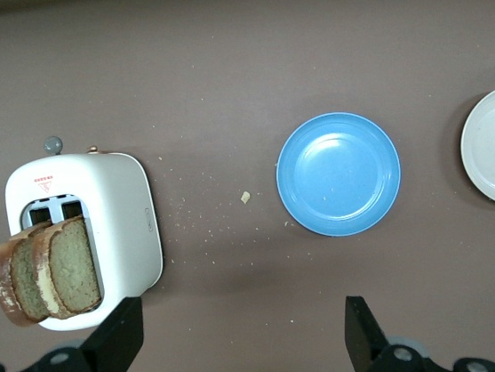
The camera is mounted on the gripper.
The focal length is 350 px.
**Question:** what move, relative to the hand itself, reaches the blue plate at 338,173
Round it.
**Answer:** Right: 13cm; up: 3cm; forward: 41cm

**Question:** How far should the hand move laterally to line up with the slice at 21,303? Round it.
**Answer:** Left: 26cm

**Question:** How much reach is still needed along the approach axis to get level with the toaster? Round it.
**Answer:** ~27cm

